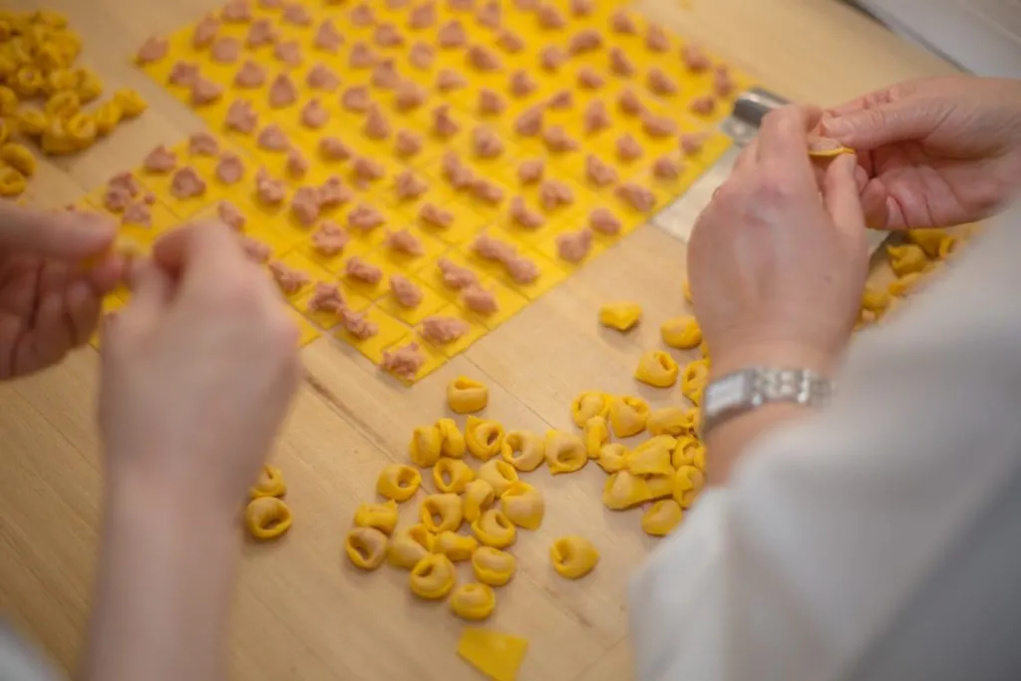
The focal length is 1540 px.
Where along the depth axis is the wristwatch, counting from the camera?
Roughly 65.4 cm.
